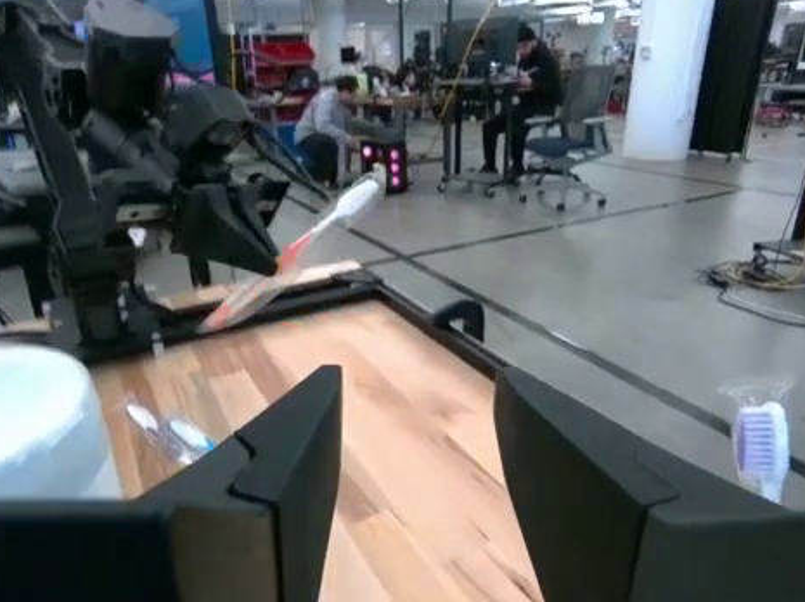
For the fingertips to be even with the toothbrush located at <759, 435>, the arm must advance 0.09 metres.
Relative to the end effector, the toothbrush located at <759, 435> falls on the right.
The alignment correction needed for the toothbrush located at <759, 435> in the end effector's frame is 0.14 metres to the right and 0.07 metres down.
